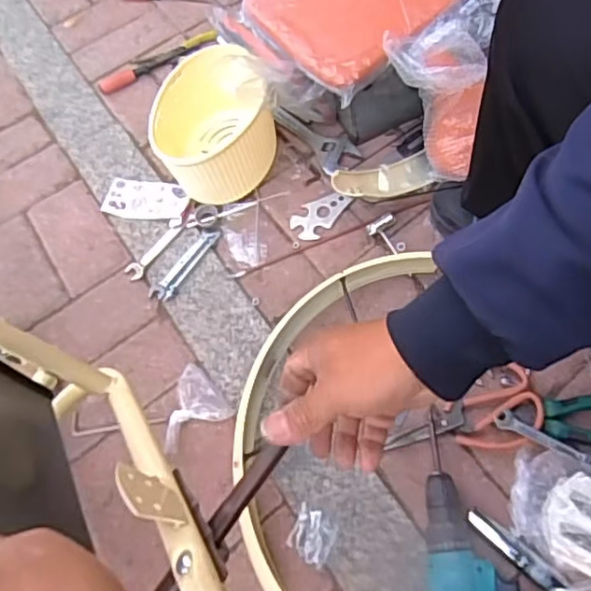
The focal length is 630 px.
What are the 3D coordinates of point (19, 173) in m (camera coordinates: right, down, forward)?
(-0.461, -0.214, 1.067)

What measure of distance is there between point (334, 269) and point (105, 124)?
0.498m

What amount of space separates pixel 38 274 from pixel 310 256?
399 mm

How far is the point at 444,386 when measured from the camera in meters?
0.449

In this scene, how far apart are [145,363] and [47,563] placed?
2.080 ft

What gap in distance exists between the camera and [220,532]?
491 millimetres

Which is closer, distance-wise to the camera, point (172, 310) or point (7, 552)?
point (7, 552)

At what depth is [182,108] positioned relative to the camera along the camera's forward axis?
96.5 cm

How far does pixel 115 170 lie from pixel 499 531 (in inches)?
29.68

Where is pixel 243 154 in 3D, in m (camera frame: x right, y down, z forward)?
(-0.076, -0.209, 0.899)

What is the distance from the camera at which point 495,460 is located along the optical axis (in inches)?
31.05

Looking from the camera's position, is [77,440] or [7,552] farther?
[77,440]

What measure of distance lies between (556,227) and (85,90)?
0.989 meters

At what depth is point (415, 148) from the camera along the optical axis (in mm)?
966

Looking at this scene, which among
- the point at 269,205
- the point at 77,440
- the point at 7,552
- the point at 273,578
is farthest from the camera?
the point at 269,205

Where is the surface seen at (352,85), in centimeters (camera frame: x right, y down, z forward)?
(7.7, -28.8, 81.3)

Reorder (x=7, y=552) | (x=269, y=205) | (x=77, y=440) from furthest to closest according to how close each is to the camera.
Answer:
(x=269, y=205) → (x=77, y=440) → (x=7, y=552)

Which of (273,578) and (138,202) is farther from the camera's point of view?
(138,202)

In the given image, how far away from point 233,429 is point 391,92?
0.508 meters

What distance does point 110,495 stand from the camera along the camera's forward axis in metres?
0.840

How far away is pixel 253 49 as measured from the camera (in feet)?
2.909

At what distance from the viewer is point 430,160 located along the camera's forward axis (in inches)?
34.82

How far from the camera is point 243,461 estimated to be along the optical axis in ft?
2.564
